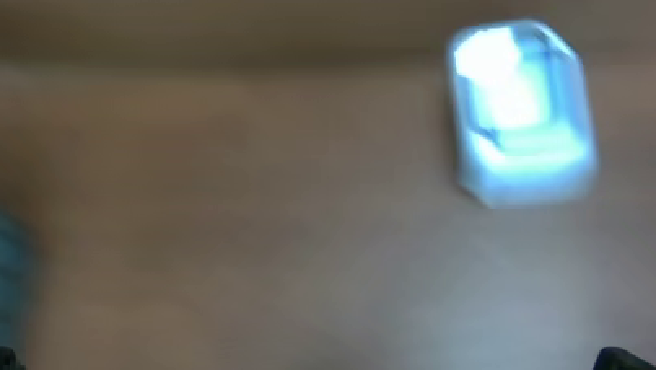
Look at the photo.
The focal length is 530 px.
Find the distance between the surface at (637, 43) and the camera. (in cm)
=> 52 centimetres.
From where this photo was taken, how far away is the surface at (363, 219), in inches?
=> 20 inches.
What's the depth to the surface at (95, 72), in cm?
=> 62 centimetres.
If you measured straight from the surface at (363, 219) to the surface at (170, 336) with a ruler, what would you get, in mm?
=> 212 millimetres.
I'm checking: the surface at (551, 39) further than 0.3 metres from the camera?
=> Yes.
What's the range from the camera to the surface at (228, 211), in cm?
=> 53 centimetres.
